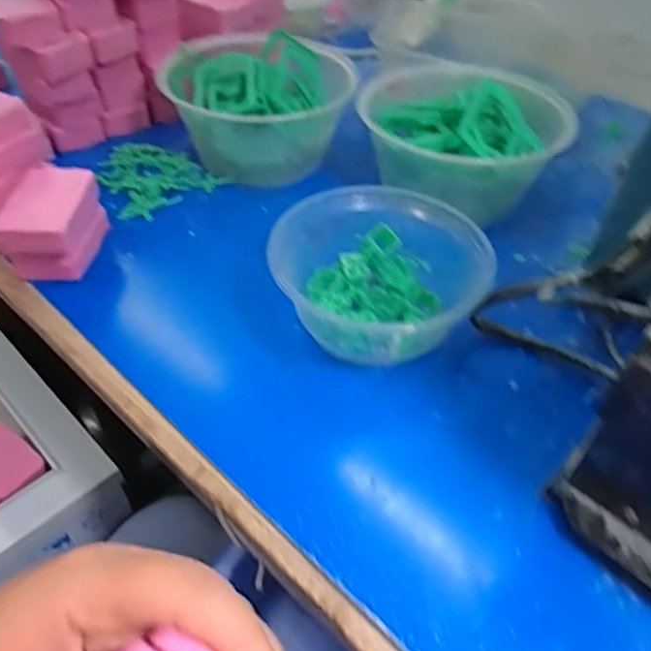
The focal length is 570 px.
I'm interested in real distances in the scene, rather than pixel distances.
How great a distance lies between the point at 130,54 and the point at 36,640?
0.49m

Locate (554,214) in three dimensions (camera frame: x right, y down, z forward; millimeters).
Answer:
(194, -94, 481)

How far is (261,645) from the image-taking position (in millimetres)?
157

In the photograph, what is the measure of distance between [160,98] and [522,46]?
41.5cm

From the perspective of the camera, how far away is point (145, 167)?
509 millimetres

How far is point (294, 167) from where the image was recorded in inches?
19.39

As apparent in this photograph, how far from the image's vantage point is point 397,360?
359 millimetres

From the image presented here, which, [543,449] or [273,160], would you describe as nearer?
[543,449]

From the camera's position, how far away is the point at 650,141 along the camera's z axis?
32.7 centimetres

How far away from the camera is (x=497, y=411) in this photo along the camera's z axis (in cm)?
33.7

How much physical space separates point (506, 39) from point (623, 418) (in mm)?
577

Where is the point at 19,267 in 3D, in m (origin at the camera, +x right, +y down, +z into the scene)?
(-0.212, -0.040, 0.397)

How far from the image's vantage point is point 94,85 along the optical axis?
50.3 centimetres

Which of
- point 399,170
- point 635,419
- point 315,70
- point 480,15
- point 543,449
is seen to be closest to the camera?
point 635,419

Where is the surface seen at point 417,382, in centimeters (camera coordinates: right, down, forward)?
(5.7, 3.5, 35.3)

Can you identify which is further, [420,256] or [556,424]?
[420,256]

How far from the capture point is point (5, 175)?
1.332 feet

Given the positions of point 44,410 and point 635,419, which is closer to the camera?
point 635,419

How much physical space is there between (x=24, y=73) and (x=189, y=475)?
355 mm

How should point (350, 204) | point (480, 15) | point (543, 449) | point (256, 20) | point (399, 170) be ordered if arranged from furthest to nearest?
point (480, 15) → point (256, 20) → point (399, 170) → point (350, 204) → point (543, 449)

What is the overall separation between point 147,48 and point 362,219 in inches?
11.31

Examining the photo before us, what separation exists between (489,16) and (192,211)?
47.0cm

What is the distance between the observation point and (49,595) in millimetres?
164
